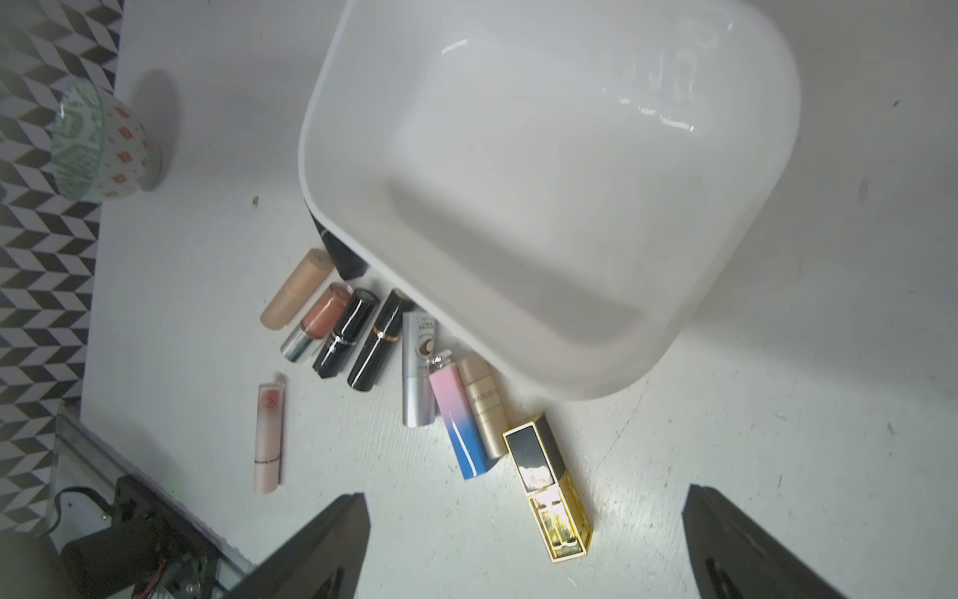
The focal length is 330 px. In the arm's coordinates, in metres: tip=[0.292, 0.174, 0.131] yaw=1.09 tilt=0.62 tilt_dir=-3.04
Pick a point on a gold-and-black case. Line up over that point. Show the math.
Gold-and-black case: at (547, 487)
Where the gripper would land: (577, 409)
Error right in the picture ≈ -0.017 m
Error up in the picture ≈ -0.041 m
Picture right, in the arm's axes = (cos(yaw), sin(yaw)) = (cos(1.09), sin(1.09)) = (0.462, 0.887)
Picture up, in the arm's axes = (-sin(yaw), cos(yaw)) = (-0.887, 0.462)
Move = error right · picture right + error up · picture up = -0.017 · (0.462, 0.887) + (-0.041) · (-0.887, 0.462) = (0.029, -0.034) m
Goal = tip + move = (0.292, 0.174) + (0.029, -0.034) = (0.321, 0.140) m
Length of the move = √(0.029² + (-0.034)²) = 0.045 m
Lined up before the move (within 0.02 m)? 0.045 ≥ 0.02, so no
